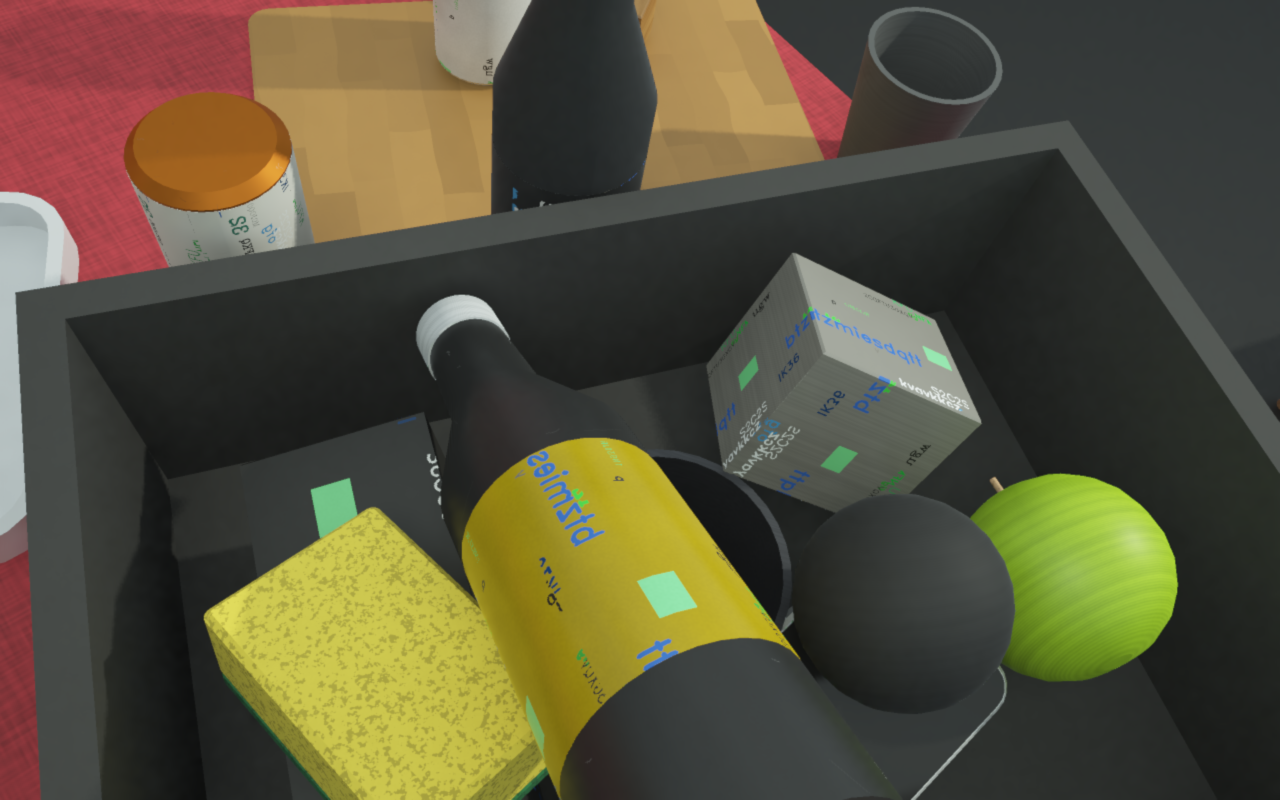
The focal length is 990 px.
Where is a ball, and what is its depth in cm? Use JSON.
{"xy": [903, 603], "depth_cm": 27.6}
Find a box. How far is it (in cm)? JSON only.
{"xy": [835, 391], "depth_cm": 33.4}
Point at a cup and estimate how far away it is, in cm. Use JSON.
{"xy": [925, 67], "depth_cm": 52.1}
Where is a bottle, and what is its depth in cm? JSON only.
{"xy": [618, 598], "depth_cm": 21.1}
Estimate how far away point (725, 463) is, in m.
0.357
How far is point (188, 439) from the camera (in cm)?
38.7
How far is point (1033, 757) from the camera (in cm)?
39.9
